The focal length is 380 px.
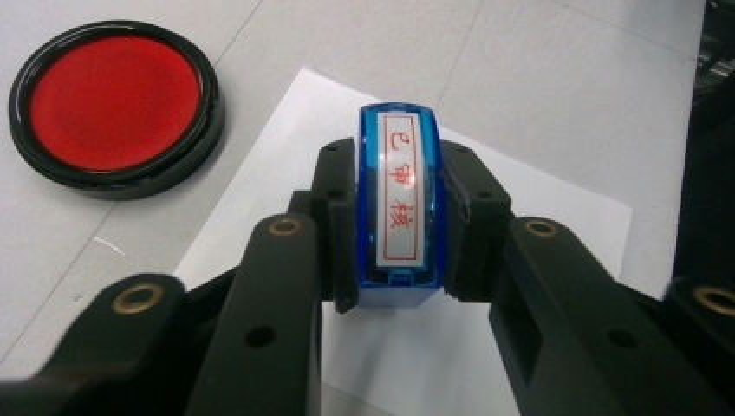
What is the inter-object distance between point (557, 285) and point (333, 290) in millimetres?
52

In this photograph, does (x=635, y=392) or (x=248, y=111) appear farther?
(x=248, y=111)

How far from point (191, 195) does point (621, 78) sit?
7.62 inches

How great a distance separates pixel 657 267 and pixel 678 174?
4.5 cm

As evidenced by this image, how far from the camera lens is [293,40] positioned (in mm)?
162

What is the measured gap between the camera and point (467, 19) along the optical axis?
176 millimetres

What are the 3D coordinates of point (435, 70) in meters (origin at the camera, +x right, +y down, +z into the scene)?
(0.030, -0.061, 0.164)

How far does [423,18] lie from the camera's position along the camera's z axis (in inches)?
6.83

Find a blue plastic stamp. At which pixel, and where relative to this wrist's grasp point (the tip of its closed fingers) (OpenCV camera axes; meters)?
(401,203), offset (0.004, 0.003, -0.012)

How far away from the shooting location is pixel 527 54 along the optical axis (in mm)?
172

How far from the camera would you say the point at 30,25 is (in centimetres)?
15.3

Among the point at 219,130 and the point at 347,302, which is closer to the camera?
the point at 347,302

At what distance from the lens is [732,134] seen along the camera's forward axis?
0.196 meters

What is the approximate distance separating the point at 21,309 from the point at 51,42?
9.3cm

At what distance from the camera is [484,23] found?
0.176 meters

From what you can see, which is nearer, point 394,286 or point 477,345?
point 394,286

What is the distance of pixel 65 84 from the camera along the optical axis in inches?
5.22

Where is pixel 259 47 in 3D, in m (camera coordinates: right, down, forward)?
(-0.046, -0.068, 0.160)
